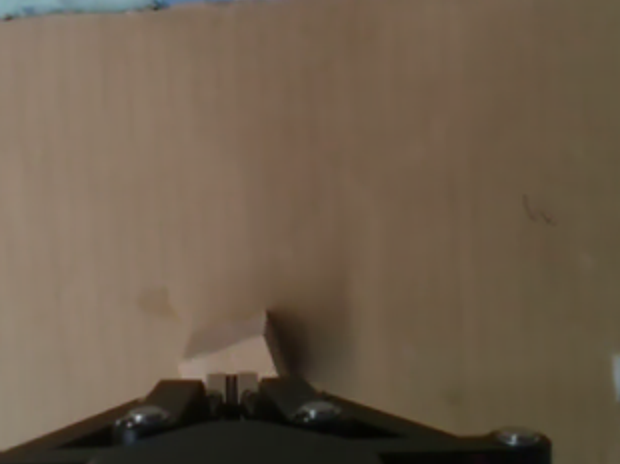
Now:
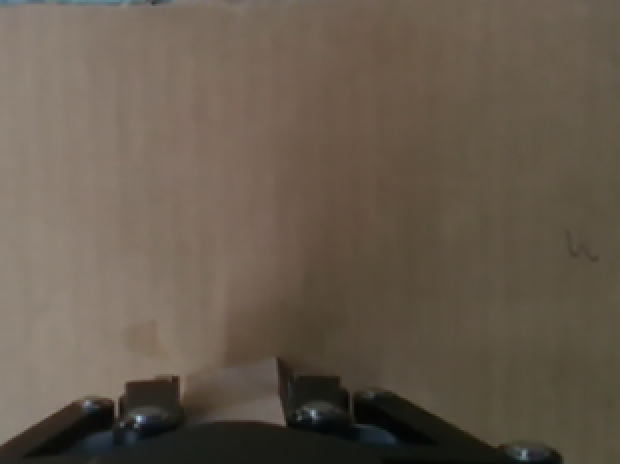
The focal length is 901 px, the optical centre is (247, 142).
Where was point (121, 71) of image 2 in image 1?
[128, 68]
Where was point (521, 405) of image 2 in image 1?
[492, 355]
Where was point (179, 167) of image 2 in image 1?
[180, 149]
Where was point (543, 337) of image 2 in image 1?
[508, 293]
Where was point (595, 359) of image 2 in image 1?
[557, 312]
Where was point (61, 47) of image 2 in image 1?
[77, 50]
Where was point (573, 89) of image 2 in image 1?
[523, 70]
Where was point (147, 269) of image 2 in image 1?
[155, 239]
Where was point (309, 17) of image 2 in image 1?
[287, 16]
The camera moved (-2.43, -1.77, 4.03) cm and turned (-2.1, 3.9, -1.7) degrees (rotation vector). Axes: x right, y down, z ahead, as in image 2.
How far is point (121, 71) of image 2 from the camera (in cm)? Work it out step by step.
Match in image 1: (128, 68)
Lens distortion: small
With the camera's turn undone = (128, 68) rotated by (2.1, -3.9, 1.7) degrees = (67, 29)
Parallax in x = 67 - 121 = -54 px
Pixels from centre = 67 - 247 = -180 px
Depth = (focal length · move right - pixels from centre · move ahead) / parallax = (901 · (-2.43) - (-180) · 4.03) / (-54) = (-2189.43 - (-725.4)) / (-54) = -1464.03 / (-54) = 27.1 cm
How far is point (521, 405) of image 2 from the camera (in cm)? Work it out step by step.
Match in image 1: (492, 355)
Lens distortion: small
With the camera's turn undone = (492, 355) rotated by (2.1, -3.9, 1.7) degrees = (420, 323)
Parallax in x = 420 - 521 = -101 px
Pixels from centre = 420 - 247 = 173 px
Depth = (focal length · move right - pixels from centre · move ahead) / parallax = (901 · (-2.43) - 173 · 4.03) / (-101) = (-2189.43 - 697.19) / (-101) = -2886.62 / (-101) = 28.6 cm
